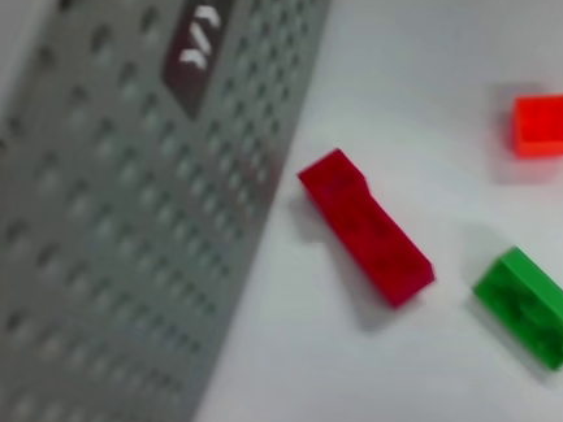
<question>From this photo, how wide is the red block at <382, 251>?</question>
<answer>1.6 centimetres</answer>
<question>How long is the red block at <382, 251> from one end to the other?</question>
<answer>5.0 centimetres</answer>
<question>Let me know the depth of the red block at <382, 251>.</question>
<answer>22.8 centimetres</answer>
